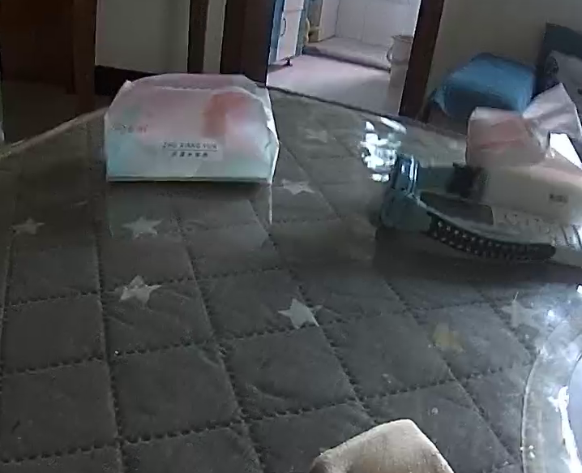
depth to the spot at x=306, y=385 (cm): 27.1
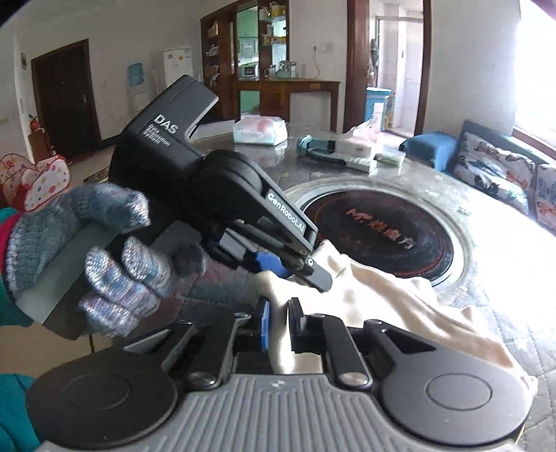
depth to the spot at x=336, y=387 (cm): 5.4
